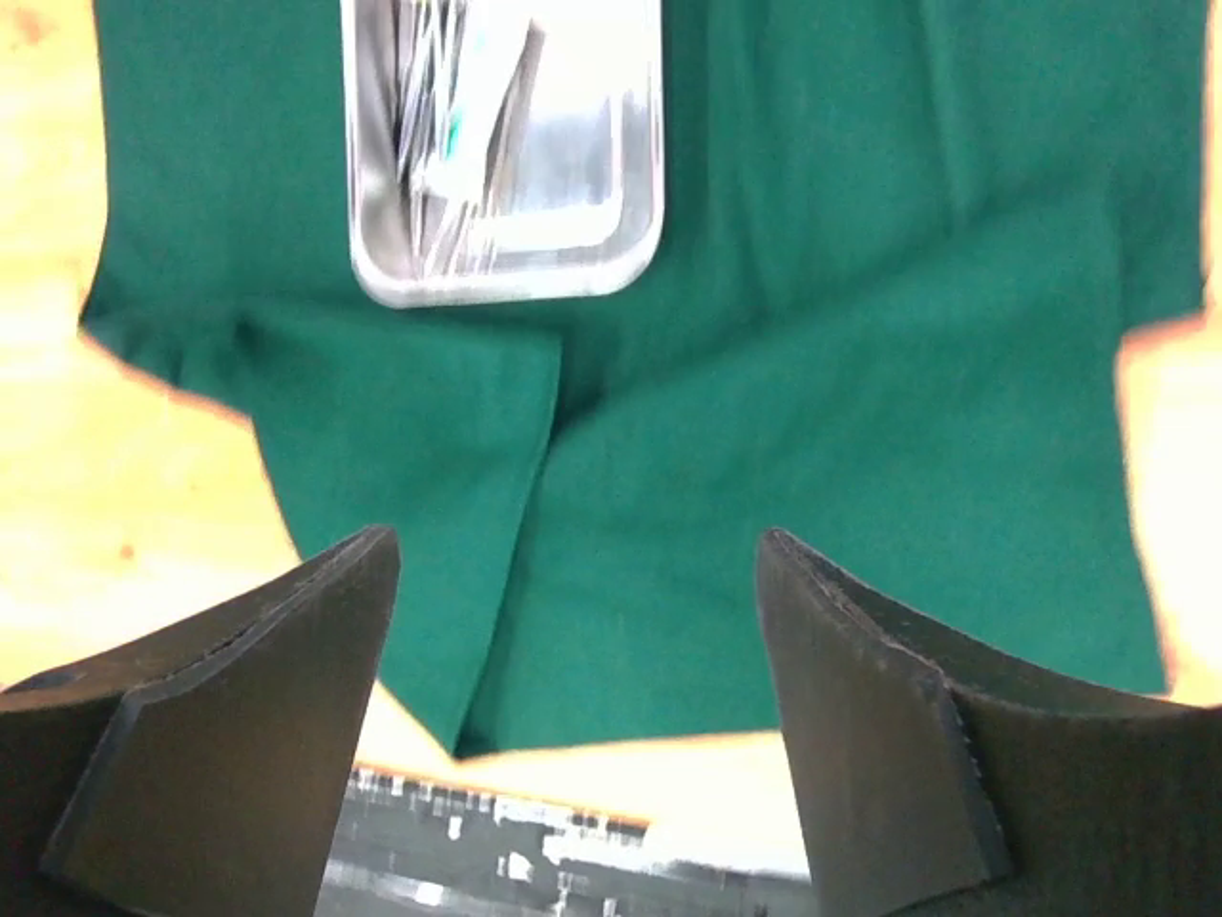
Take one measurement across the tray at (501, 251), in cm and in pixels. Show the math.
Real size ≈ 15.7 cm
Edge pixels: (348, 155), (663, 146)
Size in the image = √((663 - 348)² + (155 - 146)²) = 315 px
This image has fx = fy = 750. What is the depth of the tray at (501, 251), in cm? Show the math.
Distance = focal length × real size / size in the image = 750 × 15.7 / 315 = 37.4 cm
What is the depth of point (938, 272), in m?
0.32
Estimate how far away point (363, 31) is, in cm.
37.3
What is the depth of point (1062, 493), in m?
0.31
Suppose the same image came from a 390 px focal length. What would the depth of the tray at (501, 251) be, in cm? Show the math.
Distance = focal length × real size / size in the image = 390 × 15.7 / 315 = 19.4 cm
